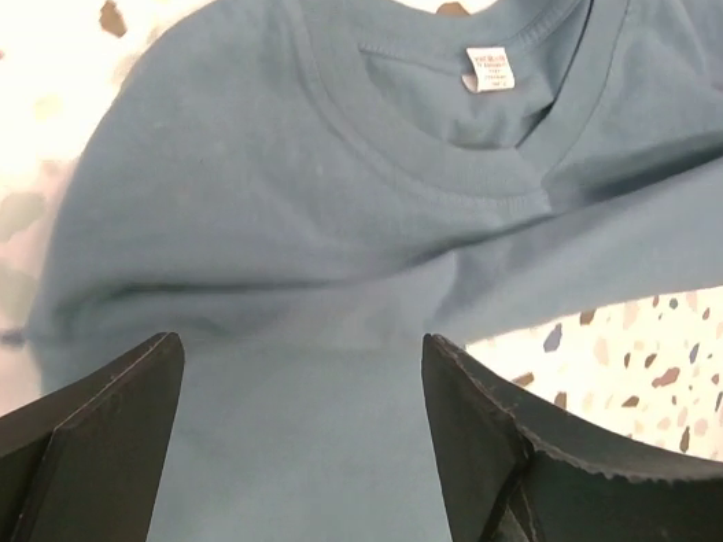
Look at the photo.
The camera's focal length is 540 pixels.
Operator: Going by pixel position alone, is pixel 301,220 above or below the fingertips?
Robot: above
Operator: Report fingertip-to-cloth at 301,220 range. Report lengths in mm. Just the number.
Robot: 85
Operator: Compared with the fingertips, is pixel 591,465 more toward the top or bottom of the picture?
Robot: bottom
